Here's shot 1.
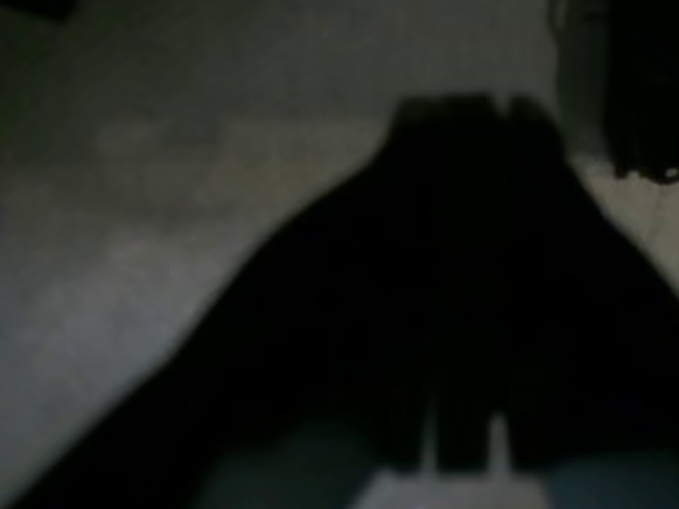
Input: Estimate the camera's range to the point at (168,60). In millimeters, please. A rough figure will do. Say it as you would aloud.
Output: six hundred eighty-seven millimetres
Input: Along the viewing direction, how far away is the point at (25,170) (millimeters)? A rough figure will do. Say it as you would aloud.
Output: seven hundred seventy-one millimetres
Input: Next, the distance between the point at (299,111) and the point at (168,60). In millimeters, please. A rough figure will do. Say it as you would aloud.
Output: one hundred three millimetres
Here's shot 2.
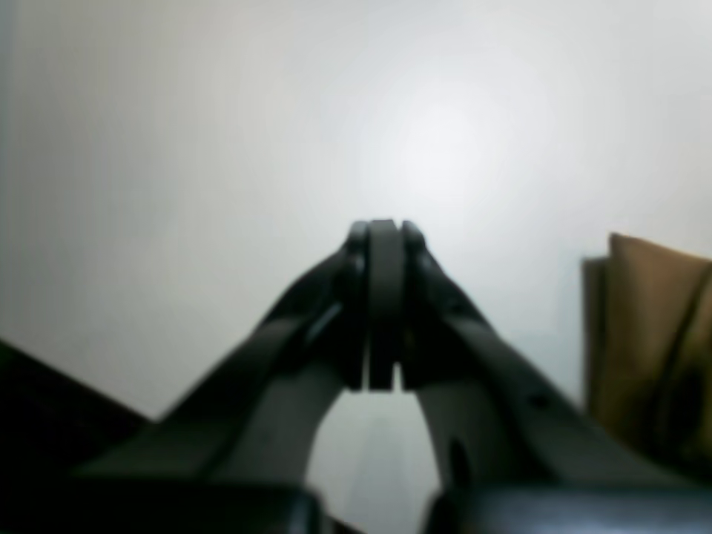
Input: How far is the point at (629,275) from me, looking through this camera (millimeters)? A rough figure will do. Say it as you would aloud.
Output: one hundred seventy-two millimetres
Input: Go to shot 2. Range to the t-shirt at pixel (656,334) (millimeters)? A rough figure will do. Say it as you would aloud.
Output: one hundred sixty-three millimetres
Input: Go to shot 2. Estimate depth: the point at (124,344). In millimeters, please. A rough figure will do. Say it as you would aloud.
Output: one hundred sixty-two millimetres
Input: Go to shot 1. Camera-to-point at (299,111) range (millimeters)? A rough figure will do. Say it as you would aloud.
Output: seven hundred two millimetres
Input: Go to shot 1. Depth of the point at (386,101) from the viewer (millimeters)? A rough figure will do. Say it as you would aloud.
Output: six hundred eighty-eight millimetres
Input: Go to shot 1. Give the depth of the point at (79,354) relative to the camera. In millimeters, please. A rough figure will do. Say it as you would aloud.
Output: nine hundred nine millimetres
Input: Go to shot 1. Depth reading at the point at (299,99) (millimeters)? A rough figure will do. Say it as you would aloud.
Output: six hundred ninety-five millimetres
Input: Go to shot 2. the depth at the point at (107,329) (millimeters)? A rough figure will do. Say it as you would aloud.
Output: one hundred sixty-two millimetres
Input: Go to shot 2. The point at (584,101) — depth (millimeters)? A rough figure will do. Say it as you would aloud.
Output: two hundred sixteen millimetres
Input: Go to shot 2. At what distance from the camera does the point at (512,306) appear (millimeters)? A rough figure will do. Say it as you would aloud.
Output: one hundred eighty-four millimetres
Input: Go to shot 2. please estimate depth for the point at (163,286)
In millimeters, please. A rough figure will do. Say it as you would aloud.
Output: one hundred sixty-nine millimetres
